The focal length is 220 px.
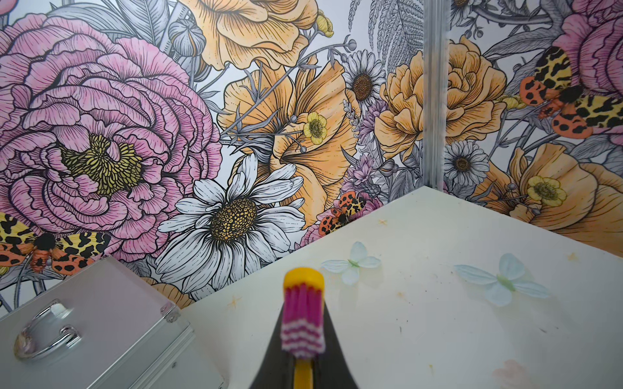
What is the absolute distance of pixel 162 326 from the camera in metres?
0.23

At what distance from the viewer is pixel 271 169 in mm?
465

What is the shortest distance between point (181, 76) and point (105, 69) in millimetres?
100

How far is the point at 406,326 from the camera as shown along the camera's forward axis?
0.33 m

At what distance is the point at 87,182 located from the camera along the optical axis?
1.138 feet

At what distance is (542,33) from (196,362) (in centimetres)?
71.4

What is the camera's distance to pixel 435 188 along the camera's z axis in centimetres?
67.1

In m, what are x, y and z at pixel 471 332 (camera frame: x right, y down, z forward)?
(0.230, 0.187, 0.301)

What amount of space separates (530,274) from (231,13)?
2.070 feet

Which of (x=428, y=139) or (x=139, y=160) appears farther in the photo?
(x=428, y=139)

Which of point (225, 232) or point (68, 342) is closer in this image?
point (68, 342)

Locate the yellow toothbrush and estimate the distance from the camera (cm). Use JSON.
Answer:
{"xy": [303, 372], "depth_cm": 6.3}

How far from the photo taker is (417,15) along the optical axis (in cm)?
50.7

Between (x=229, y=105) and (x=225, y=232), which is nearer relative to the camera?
(x=229, y=105)

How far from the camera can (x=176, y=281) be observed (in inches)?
17.64

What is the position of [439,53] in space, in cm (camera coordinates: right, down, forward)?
(32.7, -30.6, 52.8)

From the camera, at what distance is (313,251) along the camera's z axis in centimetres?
51.5

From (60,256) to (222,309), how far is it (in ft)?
0.91
